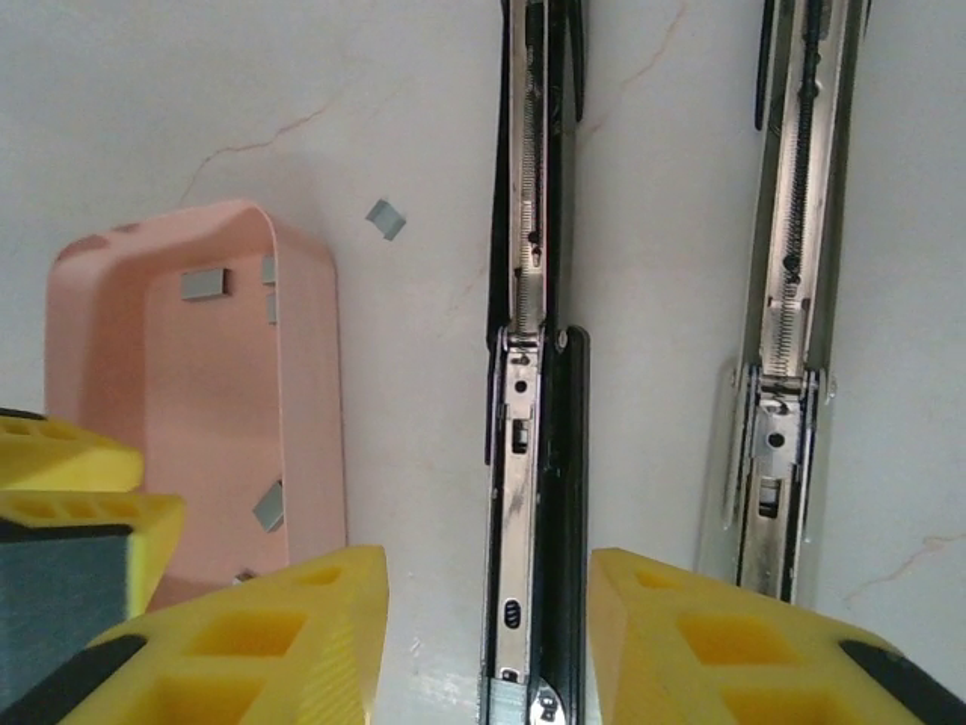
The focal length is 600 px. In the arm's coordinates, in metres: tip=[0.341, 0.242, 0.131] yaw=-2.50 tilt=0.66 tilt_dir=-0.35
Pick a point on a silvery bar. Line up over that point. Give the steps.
Silvery bar: at (776, 378)
Spot straight below the gripper: (619, 485)
Error right in the picture: about 0.047 m
Error up in the picture: about 0.035 m
Picture right, in the arm's axes = (cos(yaw), sin(yaw)) = (cos(-2.50), sin(-2.50)) = (-0.801, -0.598)
Picture up, in the arm's axes = (-sin(yaw), cos(yaw)) = (0.598, -0.801)
Move = error right * picture right + error up * picture up = 0.047 * (-0.801, -0.598) + 0.035 * (0.598, -0.801) = (-0.017, -0.056) m
Target = tip + move = (0.341, 0.242) + (-0.017, -0.056) = (0.324, 0.186) m
Distance to move = sqrt((-0.017)^2 + (-0.056)^2) = 0.059 m
Lined up before moving (within 0.02 m)? 0.059 >= 0.02, so no
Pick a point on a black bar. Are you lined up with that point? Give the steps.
Black bar: at (565, 484)
Spot straight below the gripper: (619, 485)
Error right in the picture: about -0.017 m
Error up in the picture: about 0.000 m
Picture right, in the arm's axes = (cos(yaw), sin(yaw)) = (cos(-2.50), sin(-2.50)) = (-0.801, -0.598)
Picture up, in the arm's axes = (-sin(yaw), cos(yaw)) = (0.598, -0.801)
Move = error right * picture right + error up * picture up = -0.017 * (-0.801, -0.598) + 0.000 * (0.598, -0.801) = (0.014, 0.010) m
Target = tip + move = (0.341, 0.242) + (0.014, 0.010) = (0.355, 0.252) m
Distance to move = sqrt(0.014^2 + 0.010^2) = 0.017 m
Lined up (within 0.02 m)? 0.017 < 0.02, so yes
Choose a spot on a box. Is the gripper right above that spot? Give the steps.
Box: at (310, 378)
Spot straight below the gripper: (619, 485)
Error right in the picture: about -0.109 m
Error up in the picture: about 0.036 m
Picture right, in the arm's axes = (cos(yaw), sin(yaw)) = (cos(-2.50), sin(-2.50)) = (-0.801, -0.598)
Picture up, in the arm's axes = (-sin(yaw), cos(yaw)) = (0.598, -0.801)
Move = error right * picture right + error up * picture up = -0.109 * (-0.801, -0.598) + 0.036 * (0.598, -0.801) = (0.109, 0.036) m
Target = tip + move = (0.341, 0.242) + (0.109, 0.036) = (0.450, 0.278) m
Distance to move = sqrt(0.109^2 + 0.036^2) = 0.115 m
Lined up (within 0.02 m)? 0.115 >= 0.02, so no
